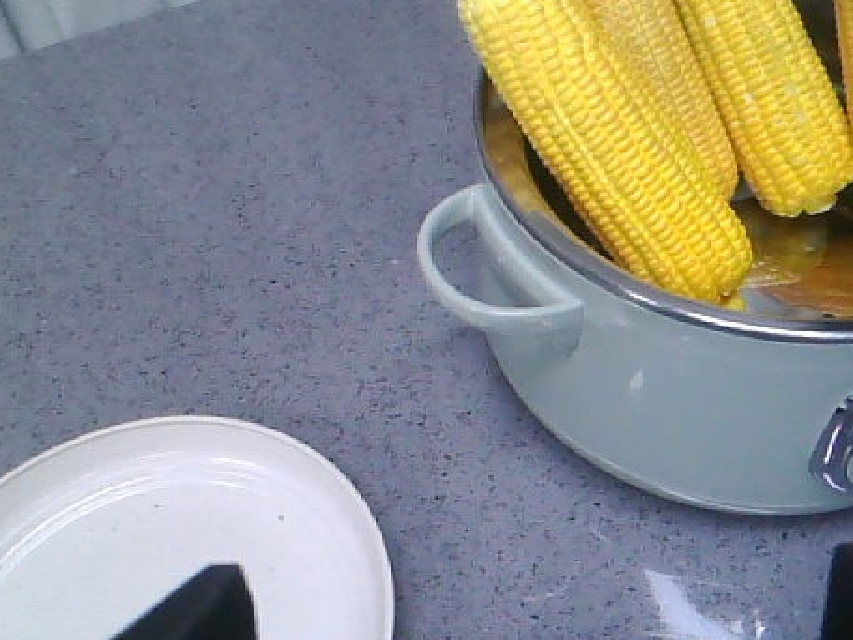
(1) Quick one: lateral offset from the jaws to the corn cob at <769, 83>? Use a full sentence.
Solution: Relative to the jaws, the side-to-side position of the corn cob at <769, 83> is 103mm right.
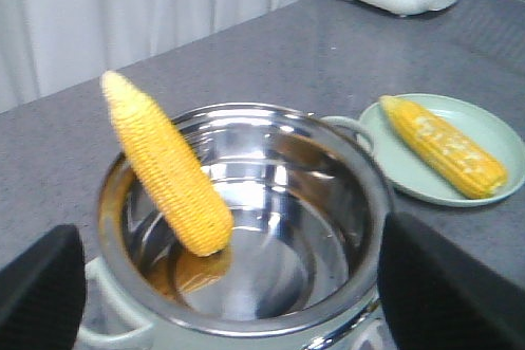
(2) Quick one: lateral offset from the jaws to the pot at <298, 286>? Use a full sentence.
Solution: Relative to the jaws, the side-to-side position of the pot at <298, 286> is 64mm right.
